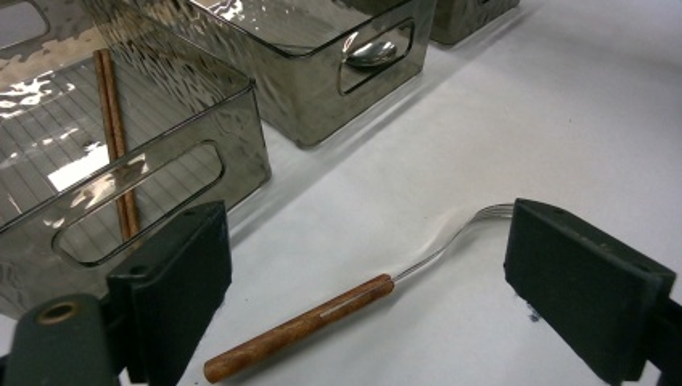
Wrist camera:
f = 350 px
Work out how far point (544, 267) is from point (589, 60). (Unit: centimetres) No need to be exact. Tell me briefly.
My estimate is 35cm.
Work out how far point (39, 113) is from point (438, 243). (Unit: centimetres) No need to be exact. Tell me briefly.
My estimate is 33cm.
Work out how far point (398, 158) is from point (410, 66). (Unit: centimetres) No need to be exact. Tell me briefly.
My estimate is 10cm.
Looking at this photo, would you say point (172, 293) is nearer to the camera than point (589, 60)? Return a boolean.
True
